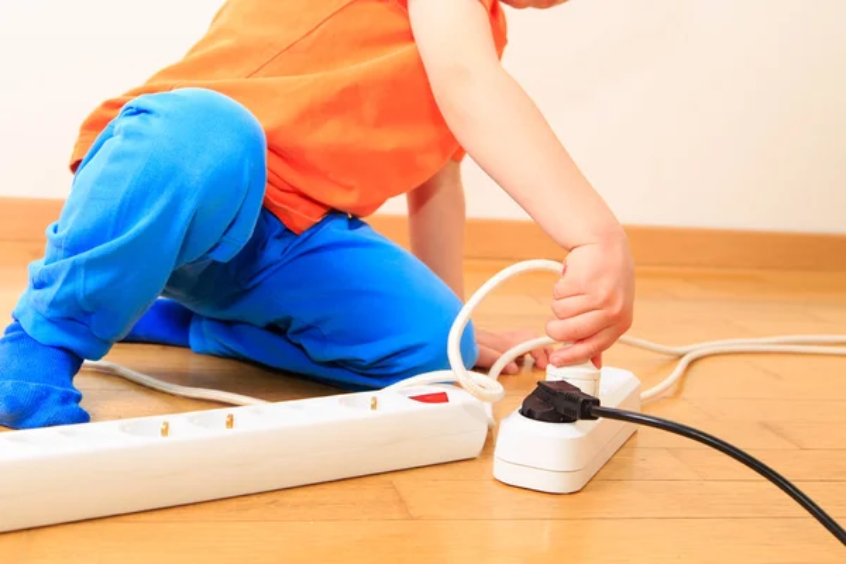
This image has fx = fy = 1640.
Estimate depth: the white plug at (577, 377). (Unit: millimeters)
Roughly 1105 millimeters from the viewpoint.

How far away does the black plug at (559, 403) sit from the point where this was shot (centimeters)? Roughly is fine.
Roughly 108 centimeters.

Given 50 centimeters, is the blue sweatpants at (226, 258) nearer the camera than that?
no

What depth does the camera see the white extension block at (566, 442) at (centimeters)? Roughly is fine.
107 centimeters, roughly.

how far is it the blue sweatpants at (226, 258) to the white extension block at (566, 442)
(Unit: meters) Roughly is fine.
I get 0.31 meters.

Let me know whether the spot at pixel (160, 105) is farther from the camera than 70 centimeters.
yes

